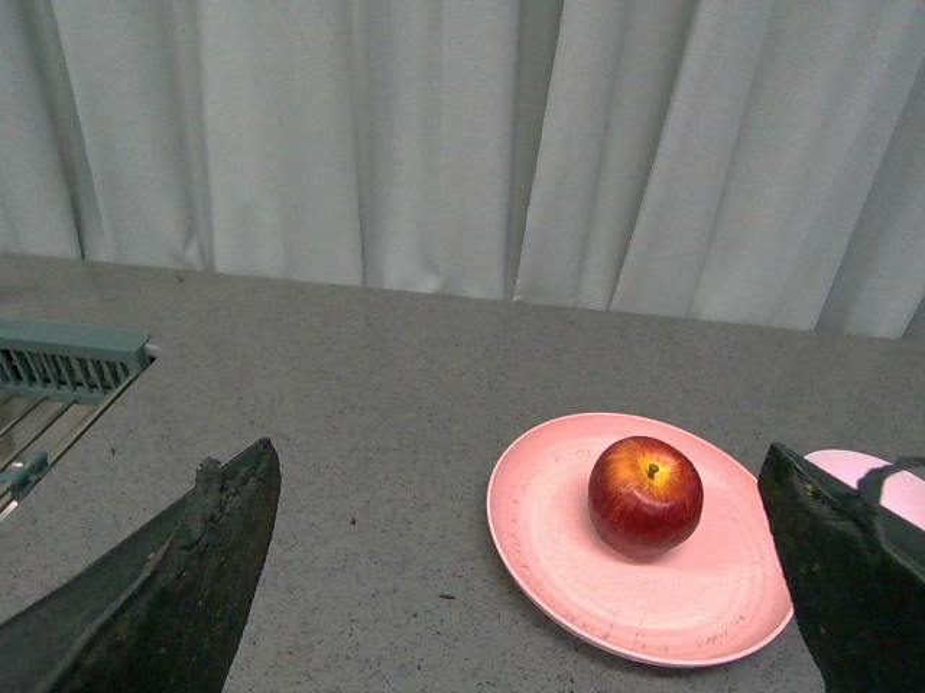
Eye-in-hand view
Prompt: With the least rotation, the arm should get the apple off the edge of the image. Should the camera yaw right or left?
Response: left

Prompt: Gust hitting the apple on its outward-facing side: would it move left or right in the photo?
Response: left

